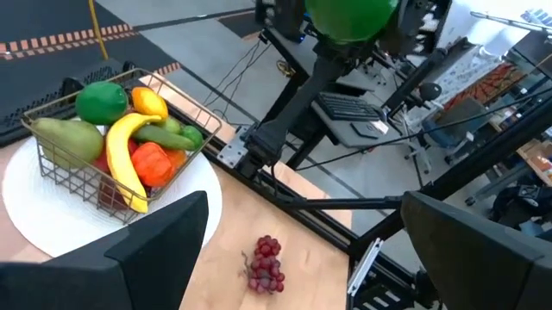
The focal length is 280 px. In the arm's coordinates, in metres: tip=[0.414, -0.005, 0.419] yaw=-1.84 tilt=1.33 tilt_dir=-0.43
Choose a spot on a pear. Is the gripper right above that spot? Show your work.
Pear: pixel (65, 139)
Spot straight below the gripper: below the picture
Error right in the picture ~ -0.198 m
Error up in the picture ~ 0.270 m
Picture right, in the arm's axes = (cos(yaw), sin(yaw)) = (cos(-1.84), sin(-1.84)) = (-0.266, -0.964)
Picture up, in the arm's axes = (-sin(yaw), cos(yaw)) = (0.964, -0.266)
Move = error right * picture right + error up * picture up = -0.198 * (-0.266, -0.964) + 0.270 * (0.964, -0.266) = (0.313, 0.119) m
New position = tip + move = (0.414, -0.005) + (0.313, 0.119) = (0.727, 0.114) m
Distance to move = sqrt(0.313**2 + 0.119**2) = 0.335 m
Lined up (within 0.02 m)? 0.335 >= 0.02, so no
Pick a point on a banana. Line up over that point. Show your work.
Banana: pixel (123, 164)
Spot straight below the gripper: below the picture
Error right in the picture ~ -0.112 m
Error up in the picture ~ 0.275 m
Picture right, in the arm's axes = (cos(yaw), sin(yaw)) = (cos(-1.84), sin(-1.84)) = (-0.266, -0.964)
Picture up, in the arm's axes = (-sin(yaw), cos(yaw)) = (0.964, -0.266)
Move = error right * picture right + error up * picture up = -0.112 * (-0.266, -0.964) + 0.275 * (0.964, -0.266) = (0.295, 0.035) m
New position = tip + move = (0.414, -0.005) + (0.295, 0.035) = (0.709, 0.030) m
Distance to move = sqrt(0.295**2 + 0.035**2) = 0.297 m
Lined up before the move (within 0.02 m)? 0.297 >= 0.02, so no
